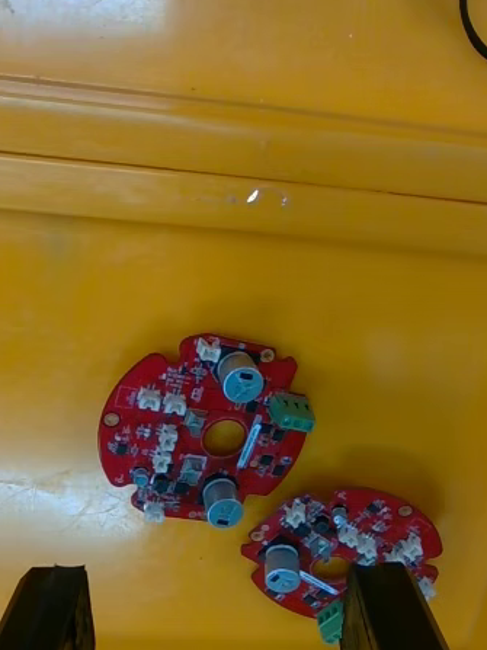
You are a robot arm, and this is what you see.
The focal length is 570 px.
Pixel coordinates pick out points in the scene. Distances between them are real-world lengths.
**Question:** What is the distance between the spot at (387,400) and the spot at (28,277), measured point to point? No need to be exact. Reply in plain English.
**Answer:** Measured in 3D, the distance from the spot at (387,400) to the spot at (28,277) is 6 inches.

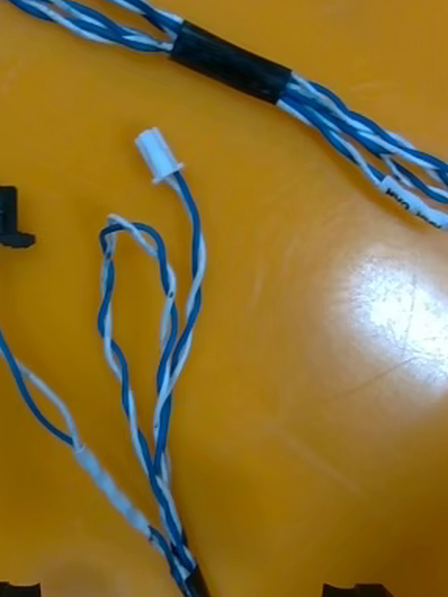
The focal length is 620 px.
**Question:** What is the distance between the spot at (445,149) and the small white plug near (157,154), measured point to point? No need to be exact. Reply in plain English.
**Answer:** Measured in 3D, the distance from the spot at (445,149) to the small white plug near (157,154) is 2 inches.

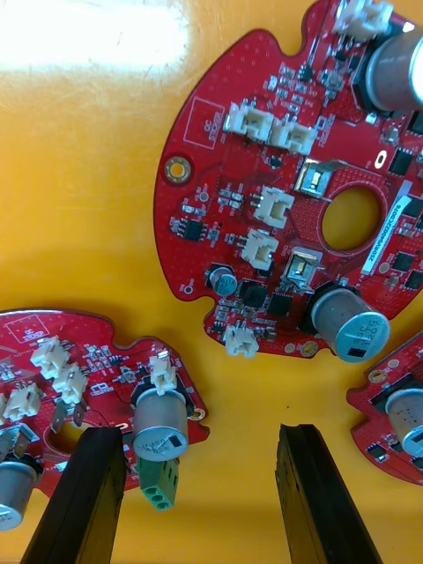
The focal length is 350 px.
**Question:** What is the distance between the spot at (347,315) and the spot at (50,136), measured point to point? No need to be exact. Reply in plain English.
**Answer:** Measured in 3D, the distance from the spot at (347,315) to the spot at (50,136) is 3 inches.

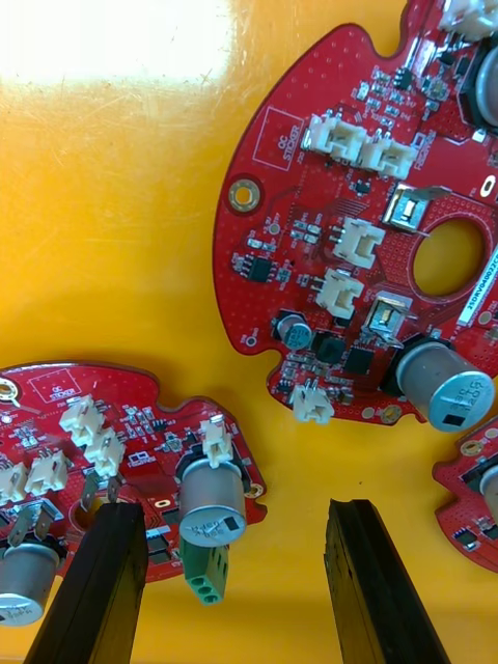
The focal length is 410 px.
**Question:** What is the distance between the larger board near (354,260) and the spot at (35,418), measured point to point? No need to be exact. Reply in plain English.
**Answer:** Measured in 3D, the distance from the larger board near (354,260) to the spot at (35,418) is 3 inches.

